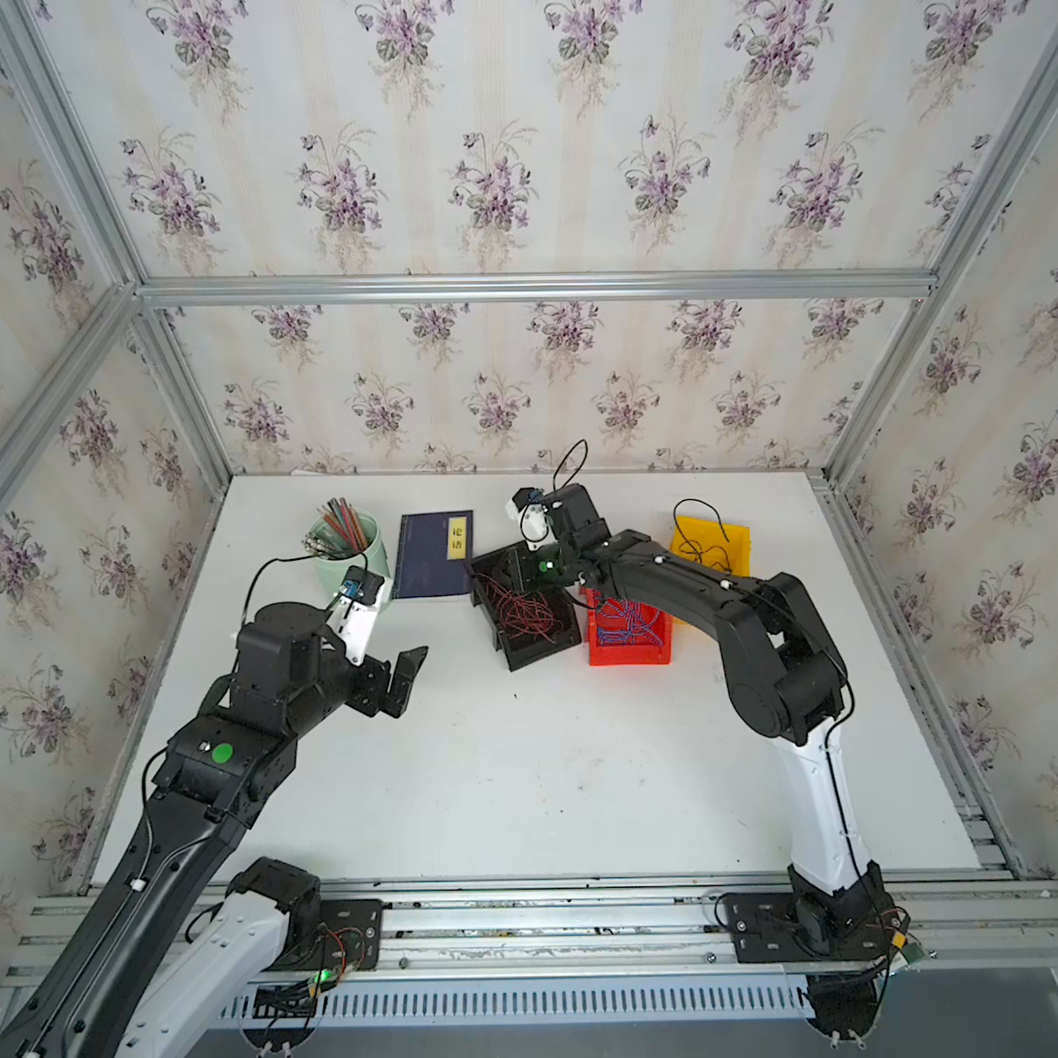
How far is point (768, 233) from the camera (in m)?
0.944
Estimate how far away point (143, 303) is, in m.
0.949
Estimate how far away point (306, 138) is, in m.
0.840
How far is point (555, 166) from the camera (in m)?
0.875
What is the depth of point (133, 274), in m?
0.929
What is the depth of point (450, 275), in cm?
98.1
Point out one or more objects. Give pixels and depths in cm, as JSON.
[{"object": "coloured pencils bundle", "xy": [339, 531], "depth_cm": 97.7}, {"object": "dark blue book", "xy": [435, 552], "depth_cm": 109.5}]
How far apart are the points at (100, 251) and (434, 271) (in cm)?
46.0
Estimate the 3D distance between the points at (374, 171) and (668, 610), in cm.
69.7
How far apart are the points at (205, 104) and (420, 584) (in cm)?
70.7
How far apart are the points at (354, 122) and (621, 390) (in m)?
0.579
